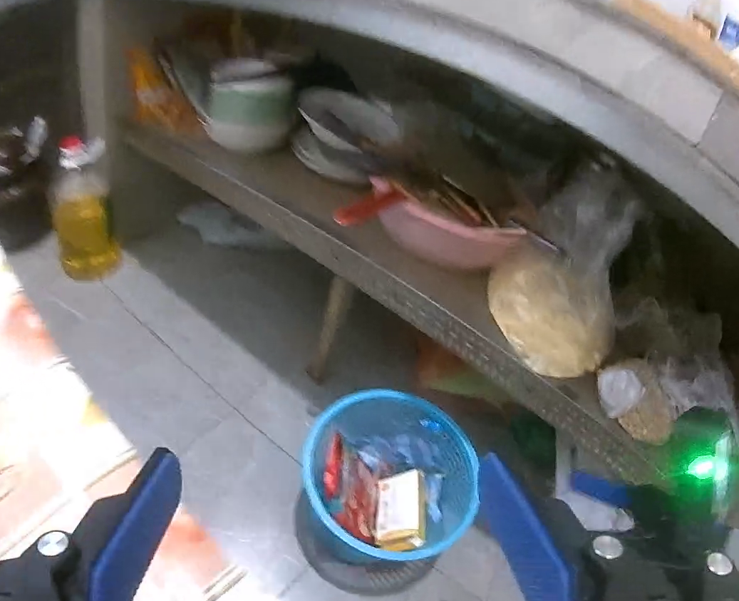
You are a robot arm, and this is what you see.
[request] Is there a shelf in view?
[reply] yep
[request] Range to the blue basket? [cm] Roughly is fine.
[reply] Around 58 cm.
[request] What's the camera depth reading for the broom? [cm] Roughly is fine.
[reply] I can't find the broom in this picture.
